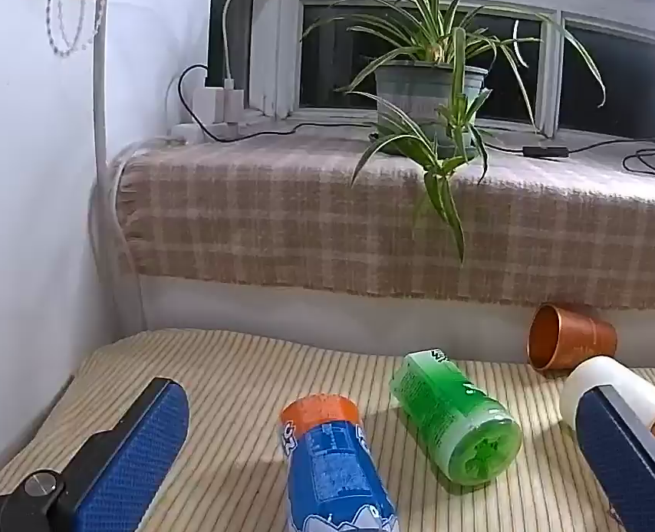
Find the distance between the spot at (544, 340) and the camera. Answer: approx. 47.6 centimetres
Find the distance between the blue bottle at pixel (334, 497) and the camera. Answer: approx. 24.6 centimetres
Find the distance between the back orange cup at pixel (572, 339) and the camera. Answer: approx. 43.0 centimetres
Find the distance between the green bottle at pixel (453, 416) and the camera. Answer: approx. 31.6 centimetres
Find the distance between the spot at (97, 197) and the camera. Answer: approx. 50.9 centimetres
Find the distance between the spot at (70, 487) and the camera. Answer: approx. 7.0 centimetres
